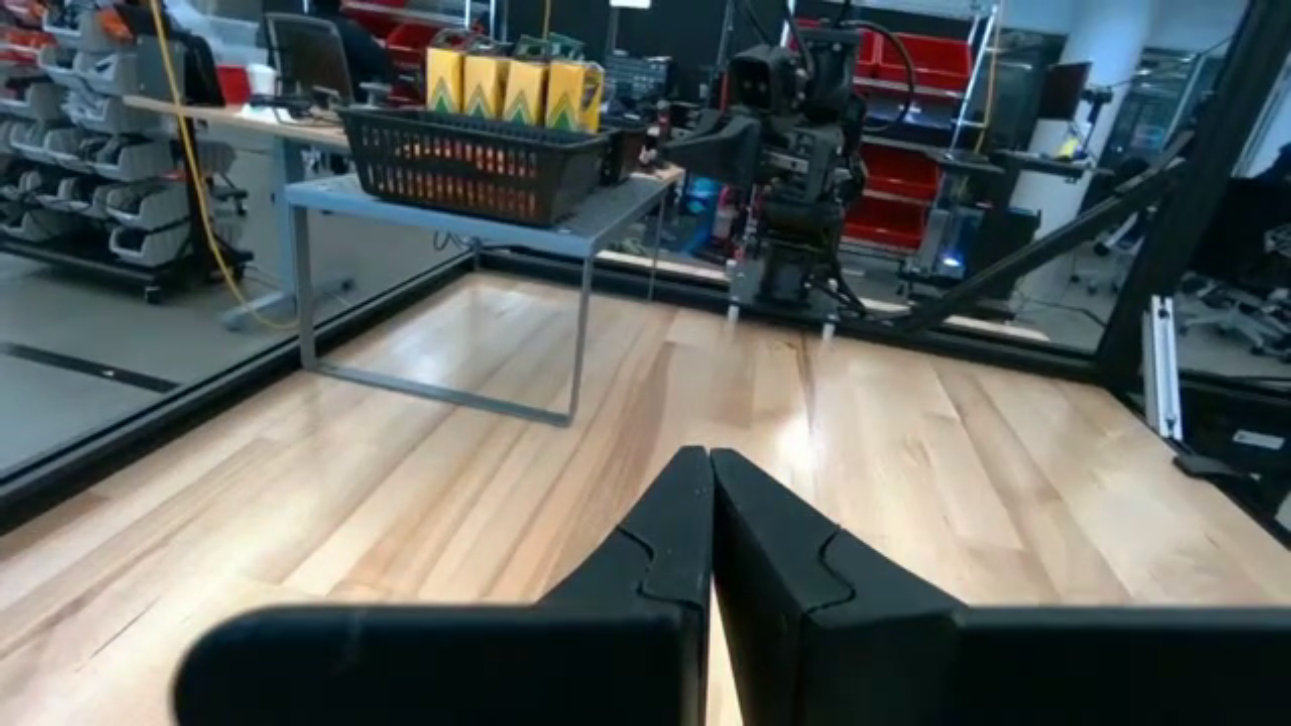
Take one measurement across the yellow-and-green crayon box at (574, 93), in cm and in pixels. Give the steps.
Physical span ≈ 5.0 cm
Endpoints: (570, 130), (578, 62)
Span in the image = √((578 - 570)² + (130 - 62)²) = 68 px
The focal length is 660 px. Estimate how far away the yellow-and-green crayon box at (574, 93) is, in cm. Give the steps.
Depth = focal length × physical span / span in the image = 660 × 5.0 / 68 = 48.5 cm
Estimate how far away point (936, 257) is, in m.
3.79
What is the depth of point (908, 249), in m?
3.89
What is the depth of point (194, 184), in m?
2.42
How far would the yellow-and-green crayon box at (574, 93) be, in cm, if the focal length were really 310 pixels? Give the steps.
Depth = focal length × physical span / span in the image = 310 × 5.0 / 68 = 22.8 cm
